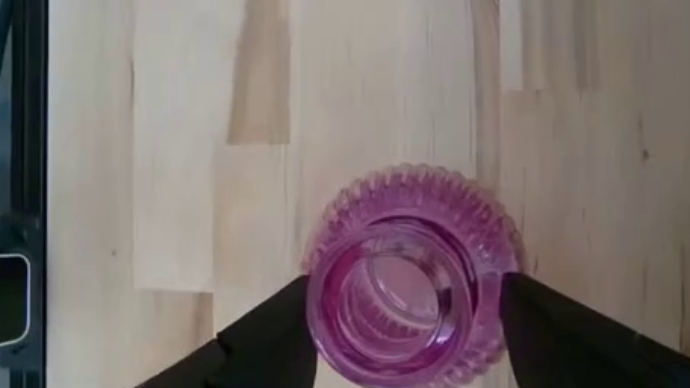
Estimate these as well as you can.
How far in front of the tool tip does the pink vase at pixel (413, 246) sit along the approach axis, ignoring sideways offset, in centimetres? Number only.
1.2
